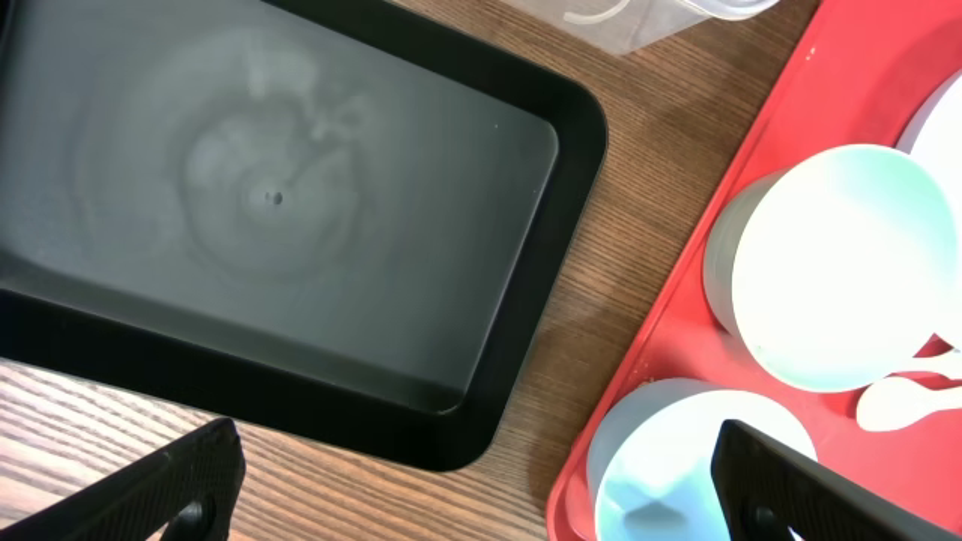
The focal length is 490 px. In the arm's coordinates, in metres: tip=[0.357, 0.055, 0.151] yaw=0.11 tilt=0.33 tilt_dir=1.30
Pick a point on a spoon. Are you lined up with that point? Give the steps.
Spoon: at (896, 403)
Where the gripper would land: (440, 290)
Gap right in the image: about 0.275 m
Gap up in the image: about -0.073 m
Image right, in the arm's axes = (cos(yaw), sin(yaw)) = (cos(0.11), sin(0.11)) = (0.994, 0.110)
Image up, in the arm's axes = (-sin(yaw), cos(yaw)) = (-0.110, 0.994)
Move = gap right * image right + gap up * image up = 0.275 * (0.994, 0.110) + (-0.073) * (-0.110, 0.994) = (0.281, -0.042) m
Goal = tip + move = (0.357, 0.055) + (0.281, -0.042) = (0.638, 0.013) m
Distance to move = sqrt(0.281^2 + (-0.042)^2) = 0.284 m
Lined up (within 0.02 m)? 0.284 >= 0.02, so no
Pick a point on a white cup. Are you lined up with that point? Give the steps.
White cup: at (833, 250)
Where the gripper would land: (440, 290)
Gap right in the image: about 0.221 m
Gap up in the image: about 0.021 m
Image right, in the arm's axes = (cos(yaw), sin(yaw)) = (cos(0.11), sin(0.11)) = (0.994, 0.110)
Image up, in the arm's axes = (-sin(yaw), cos(yaw)) = (-0.110, 0.994)
Move = gap right * image right + gap up * image up = 0.221 * (0.994, 0.110) + 0.021 * (-0.110, 0.994) = (0.217, 0.045) m
Goal = tip + move = (0.357, 0.055) + (0.217, 0.045) = (0.574, 0.100) m
Distance to move = sqrt(0.217^2 + 0.045^2) = 0.222 m
Lined up (within 0.02 m)? 0.222 >= 0.02, so no
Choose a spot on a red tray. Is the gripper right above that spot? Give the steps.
Red tray: at (877, 54)
Where the gripper would land: (440, 290)
Gap right in the image: about 0.236 m
Gap up in the image: about 0.128 m
Image right, in the arm's axes = (cos(yaw), sin(yaw)) = (cos(0.11), sin(0.11)) = (0.994, 0.110)
Image up, in the arm's axes = (-sin(yaw), cos(yaw)) = (-0.110, 0.994)
Move = gap right * image right + gap up * image up = 0.236 * (0.994, 0.110) + 0.128 * (-0.110, 0.994) = (0.221, 0.153) m
Goal = tip + move = (0.357, 0.055) + (0.221, 0.153) = (0.578, 0.208) m
Distance to move = sqrt(0.221^2 + 0.153^2) = 0.269 m
Lined up (within 0.02 m)? 0.269 >= 0.02, so no
